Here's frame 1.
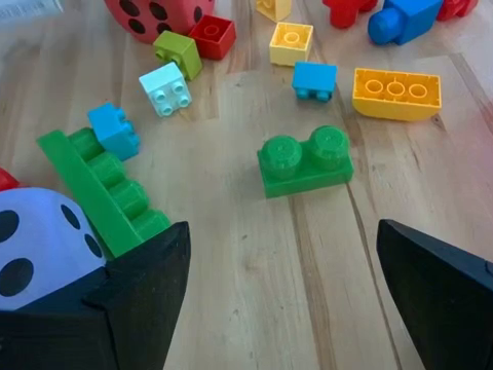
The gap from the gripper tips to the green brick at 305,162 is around 124 millimeters.
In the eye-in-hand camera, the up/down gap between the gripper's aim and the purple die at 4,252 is 28 millimeters down.
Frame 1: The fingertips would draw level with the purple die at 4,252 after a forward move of 38 millimeters.
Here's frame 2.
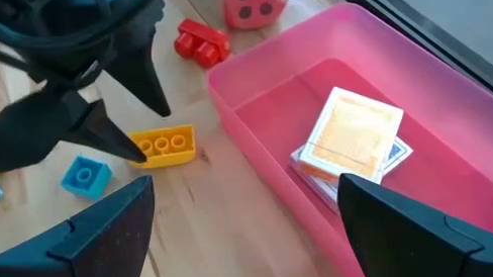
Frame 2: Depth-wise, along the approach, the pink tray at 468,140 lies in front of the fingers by 194 millimeters.
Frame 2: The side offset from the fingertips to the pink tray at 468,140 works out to 222 millimeters right.
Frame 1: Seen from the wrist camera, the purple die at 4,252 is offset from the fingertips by 131 millimeters left.
